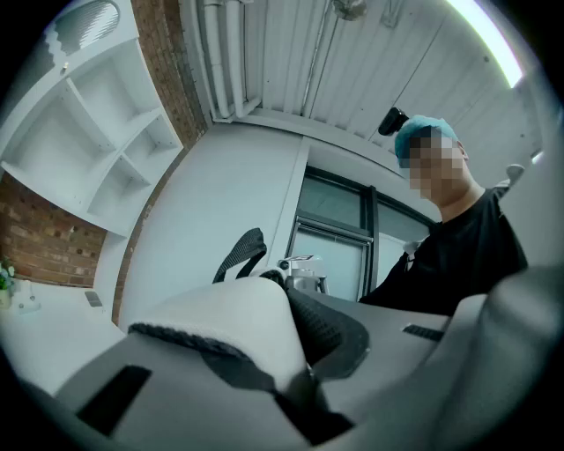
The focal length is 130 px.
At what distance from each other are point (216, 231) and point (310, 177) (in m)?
1.239

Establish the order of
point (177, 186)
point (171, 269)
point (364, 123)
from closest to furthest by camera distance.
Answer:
point (171, 269) < point (177, 186) < point (364, 123)

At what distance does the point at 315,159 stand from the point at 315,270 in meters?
1.493

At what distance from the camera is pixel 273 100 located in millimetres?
1141

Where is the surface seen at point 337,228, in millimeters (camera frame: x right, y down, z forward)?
(544, 41, 1249)

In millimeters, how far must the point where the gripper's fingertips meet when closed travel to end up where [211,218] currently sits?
916

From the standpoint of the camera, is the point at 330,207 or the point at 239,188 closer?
the point at 239,188

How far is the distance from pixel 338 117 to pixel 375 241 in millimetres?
1400

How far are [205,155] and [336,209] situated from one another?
1.490 meters

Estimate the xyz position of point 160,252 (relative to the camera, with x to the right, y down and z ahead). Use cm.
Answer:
(-85.4, 19.7, 73.6)

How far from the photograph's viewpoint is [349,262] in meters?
1.236

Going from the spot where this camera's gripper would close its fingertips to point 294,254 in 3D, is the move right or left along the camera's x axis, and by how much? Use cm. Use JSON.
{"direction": "right", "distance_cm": 10.5}

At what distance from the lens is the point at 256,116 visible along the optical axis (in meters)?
1.154

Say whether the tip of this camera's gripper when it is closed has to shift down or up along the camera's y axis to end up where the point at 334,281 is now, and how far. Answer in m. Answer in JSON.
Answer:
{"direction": "down", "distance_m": 0.486}

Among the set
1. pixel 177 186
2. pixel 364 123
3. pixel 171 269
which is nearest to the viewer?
pixel 171 269

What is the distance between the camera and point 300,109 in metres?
1.190

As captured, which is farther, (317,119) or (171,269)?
(317,119)

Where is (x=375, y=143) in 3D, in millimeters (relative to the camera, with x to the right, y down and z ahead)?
(1122, -980, 1262)

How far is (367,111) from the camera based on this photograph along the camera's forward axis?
972 mm

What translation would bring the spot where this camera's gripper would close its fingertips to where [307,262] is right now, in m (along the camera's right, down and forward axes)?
(0.038, 0.015, 0.120)

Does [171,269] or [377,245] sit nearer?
[171,269]

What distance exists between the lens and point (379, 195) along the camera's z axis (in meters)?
1.573

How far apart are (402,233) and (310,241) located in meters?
1.419

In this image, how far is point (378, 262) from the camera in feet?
4.259

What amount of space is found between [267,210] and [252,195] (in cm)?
16.2

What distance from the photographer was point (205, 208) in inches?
35.10

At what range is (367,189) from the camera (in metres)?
1.578
